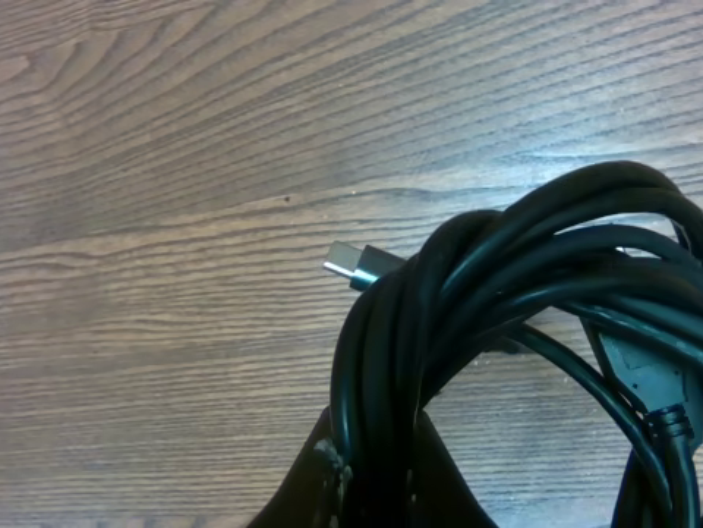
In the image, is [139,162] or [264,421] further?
[139,162]

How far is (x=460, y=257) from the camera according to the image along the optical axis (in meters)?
0.091

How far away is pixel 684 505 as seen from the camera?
91mm

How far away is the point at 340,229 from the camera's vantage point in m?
0.250

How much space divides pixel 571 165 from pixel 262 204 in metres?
0.160

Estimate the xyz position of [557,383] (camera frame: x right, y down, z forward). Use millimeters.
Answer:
(96, 56, 216)

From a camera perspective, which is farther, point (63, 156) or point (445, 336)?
point (63, 156)

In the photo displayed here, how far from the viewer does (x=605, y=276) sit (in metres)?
0.085

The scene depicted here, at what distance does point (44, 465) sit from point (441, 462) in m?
0.303

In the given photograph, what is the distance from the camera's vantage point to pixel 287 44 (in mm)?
266

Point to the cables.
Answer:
(560, 279)

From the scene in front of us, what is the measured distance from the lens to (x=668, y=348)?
0.085 m

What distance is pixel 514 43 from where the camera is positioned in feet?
0.762

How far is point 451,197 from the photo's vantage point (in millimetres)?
235

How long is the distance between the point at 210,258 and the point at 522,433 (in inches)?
7.29

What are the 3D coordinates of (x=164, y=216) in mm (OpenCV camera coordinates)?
(-106, -27, 278)

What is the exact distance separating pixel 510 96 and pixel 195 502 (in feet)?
0.881

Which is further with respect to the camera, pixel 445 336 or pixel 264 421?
pixel 264 421
